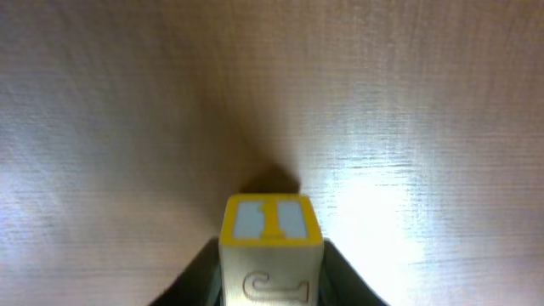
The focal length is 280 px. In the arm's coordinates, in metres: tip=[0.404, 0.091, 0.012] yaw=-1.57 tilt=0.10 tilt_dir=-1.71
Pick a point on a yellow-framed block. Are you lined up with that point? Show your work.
Yellow-framed block: pixel (272, 246)
Going straight down, the gripper lands at: (268, 253)
Offset right in the picture ≈ 0.000 m
Offset up in the picture ≈ 0.018 m
Picture right, in the arm's axes = (cos(yaw), sin(yaw)) = (cos(-1.57), sin(-1.57)) = (0.001, -1.000)
Picture up, in the arm's axes = (-sin(yaw), cos(yaw)) = (1.000, 0.001)
Move = offset right × picture right + offset up × picture up = 0.000 × (0.001, -1.000) + 0.018 × (1.000, 0.001) = (0.018, 0.000) m
New position = tip + move = (0.404, 0.091) + (0.018, 0.000) = (0.422, 0.091) m
Length of the move = √(0.018² + 0.000²) = 0.018 m
Lined up (within 0.02 m)? 0.018 < 0.02, so yes
